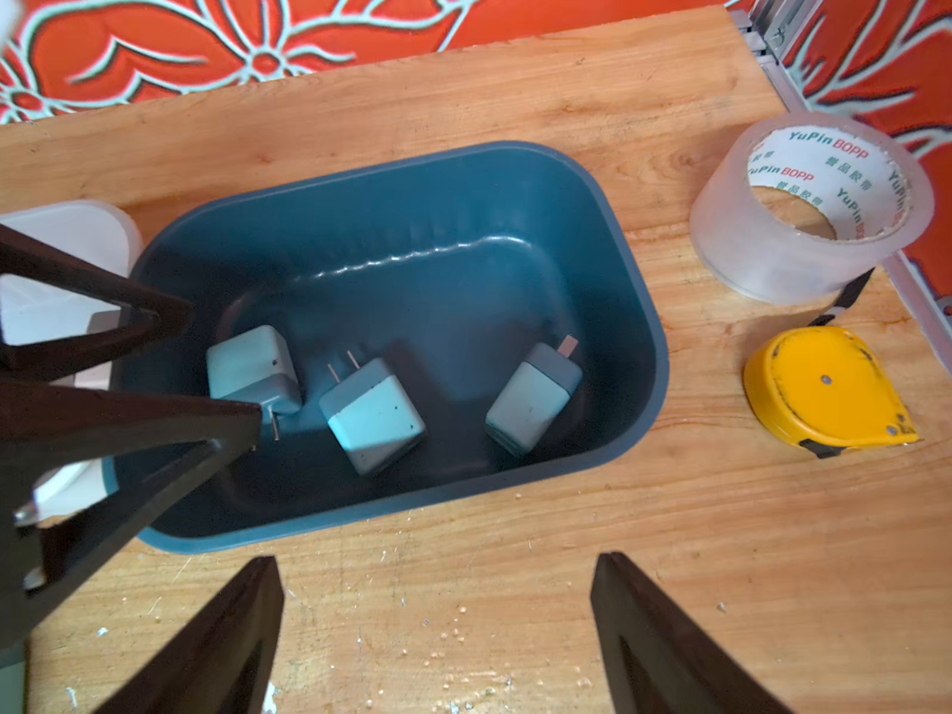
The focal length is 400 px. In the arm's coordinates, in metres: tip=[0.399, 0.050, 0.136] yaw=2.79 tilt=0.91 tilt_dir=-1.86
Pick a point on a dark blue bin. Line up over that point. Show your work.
Dark blue bin: at (450, 259)
Going straight down, the gripper lands at: (456, 562)
Gap right in the picture ≈ -0.002 m
Gap up in the picture ≈ 0.171 m
Picture right, in the arm's axes = (cos(yaw), sin(yaw)) = (cos(2.79), sin(2.79)) = (-0.939, 0.344)
Picture up, in the arm's axes = (-sin(yaw), cos(yaw)) = (-0.344, -0.939)
Move = gap right × picture right + gap up × picture up = -0.002 × (-0.939, 0.344) + 0.171 × (-0.344, -0.939) = (-0.057, -0.161) m
New position = tip + move = (0.399, 0.050) + (-0.057, -0.161) = (0.342, -0.111) m
Distance to move = √((-0.057)² + (-0.161)²) = 0.171 m
Already lined up (within 0.02 m)? 0.171 ≥ 0.02, so no
